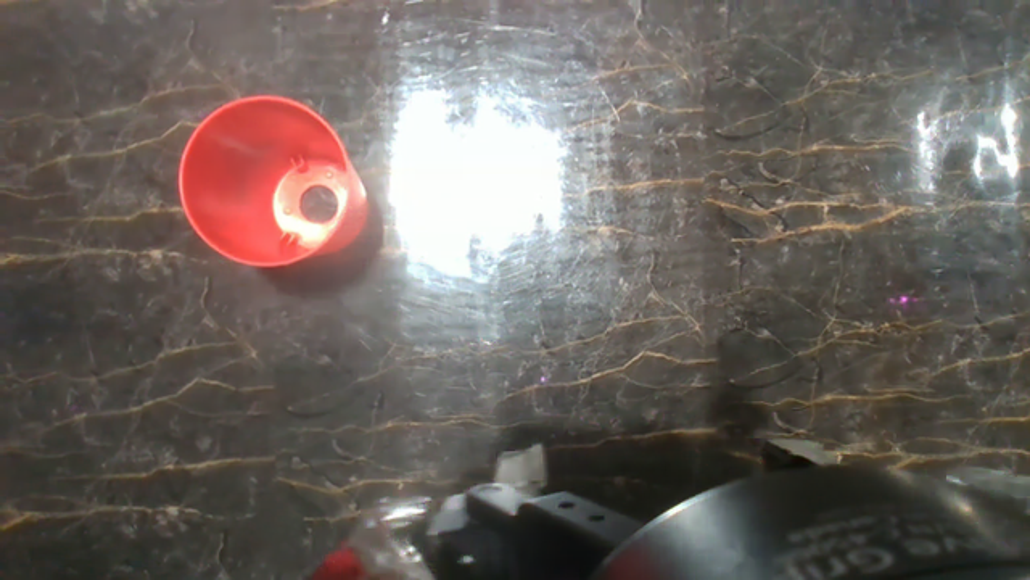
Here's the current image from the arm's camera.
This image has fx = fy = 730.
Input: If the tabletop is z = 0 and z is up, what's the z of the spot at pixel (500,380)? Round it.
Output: 0 centimetres
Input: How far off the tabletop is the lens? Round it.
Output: 43 centimetres
